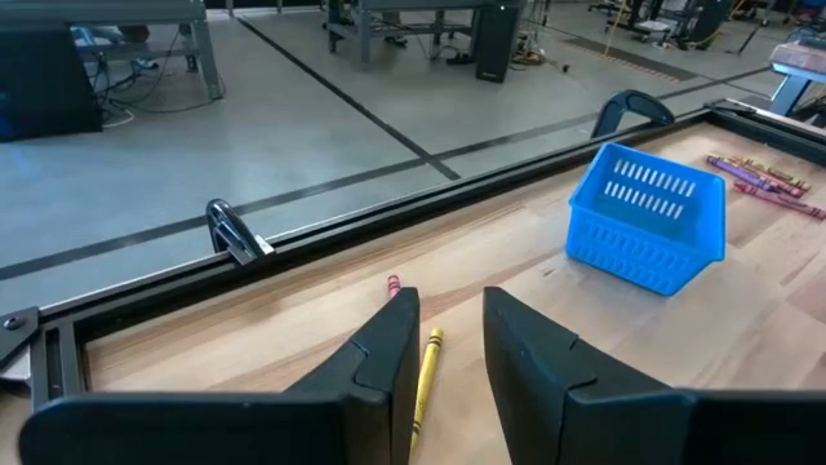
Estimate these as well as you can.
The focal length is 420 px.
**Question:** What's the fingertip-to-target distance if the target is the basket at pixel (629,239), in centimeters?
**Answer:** 26.4 cm

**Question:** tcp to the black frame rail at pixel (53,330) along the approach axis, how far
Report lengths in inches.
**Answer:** 4.6 in

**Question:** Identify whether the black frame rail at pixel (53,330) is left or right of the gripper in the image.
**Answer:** Left

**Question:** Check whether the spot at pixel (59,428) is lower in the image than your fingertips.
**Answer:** Yes

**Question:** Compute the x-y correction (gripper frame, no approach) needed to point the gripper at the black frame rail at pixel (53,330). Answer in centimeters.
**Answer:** Left by 22.8 cm, down by 8.3 cm

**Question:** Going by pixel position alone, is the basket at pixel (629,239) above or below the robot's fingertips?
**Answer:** Above

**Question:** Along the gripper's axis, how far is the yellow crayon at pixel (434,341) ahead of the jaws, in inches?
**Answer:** 5.5 in

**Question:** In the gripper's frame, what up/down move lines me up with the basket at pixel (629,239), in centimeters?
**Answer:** Down by 5.7 cm

